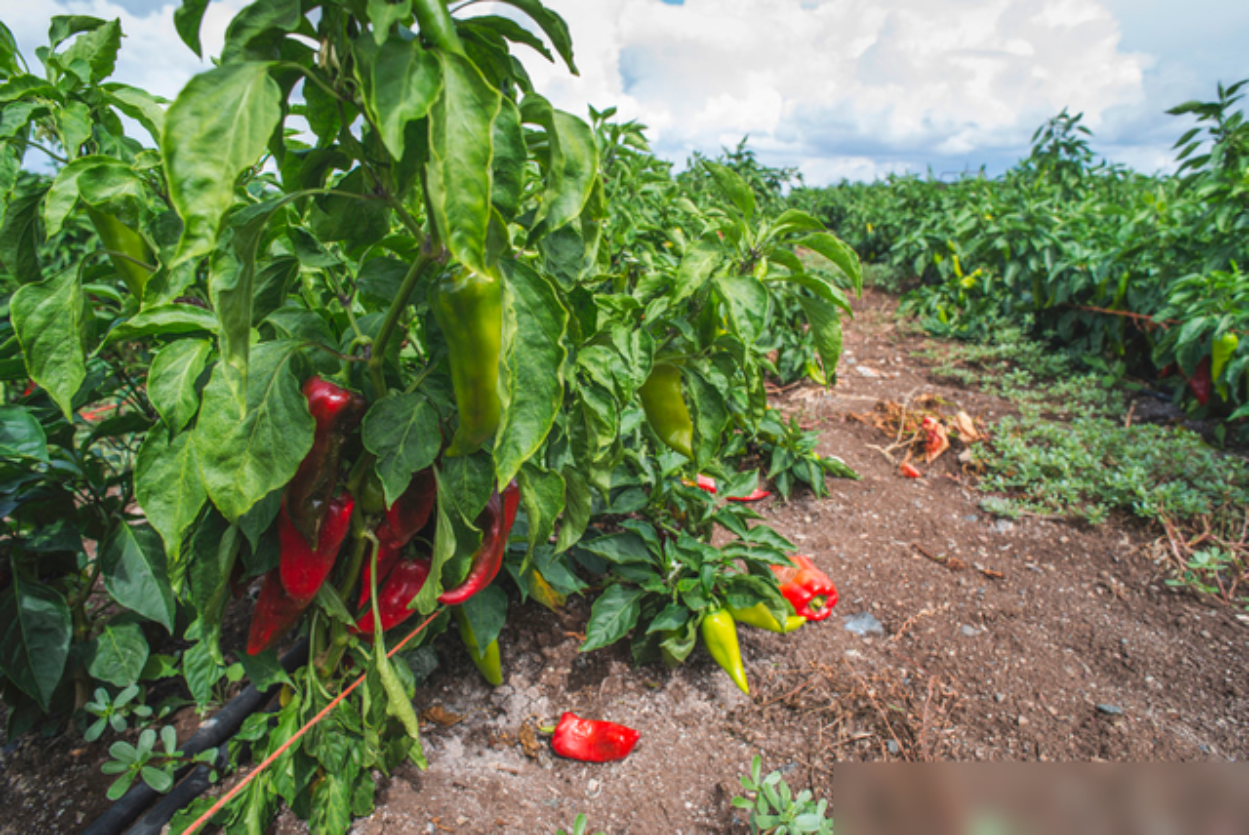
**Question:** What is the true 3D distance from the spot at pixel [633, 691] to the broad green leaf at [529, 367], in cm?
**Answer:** It comes to 61.4 cm.

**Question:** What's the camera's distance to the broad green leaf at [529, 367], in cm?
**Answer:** About 52.4 cm from the camera.

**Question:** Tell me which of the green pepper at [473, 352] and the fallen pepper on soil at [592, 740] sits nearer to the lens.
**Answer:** The nearer one is the green pepper.

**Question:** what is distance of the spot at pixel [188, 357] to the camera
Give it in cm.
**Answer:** 61.3 cm from the camera.

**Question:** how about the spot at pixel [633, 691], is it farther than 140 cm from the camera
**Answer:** No.

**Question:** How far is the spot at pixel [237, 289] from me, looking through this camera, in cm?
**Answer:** Looks like 47.0 cm.

